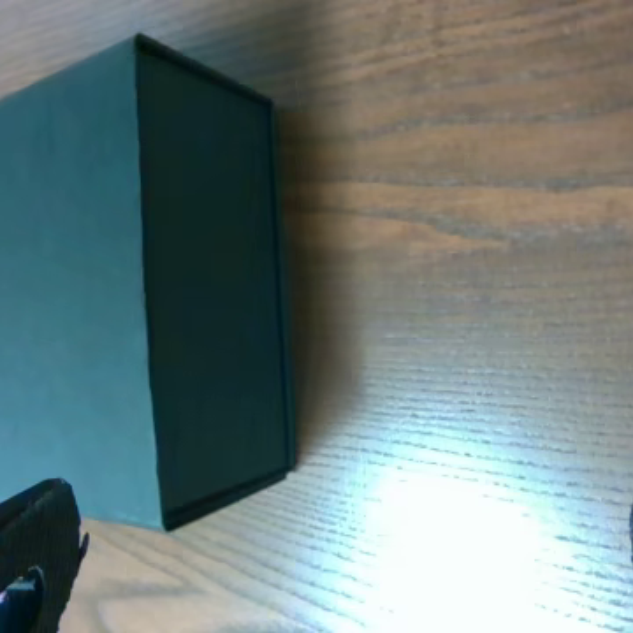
**How far are the pincers' tips from the dark teal square cardboard container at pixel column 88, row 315?**
The dark teal square cardboard container is 162 millimetres away.

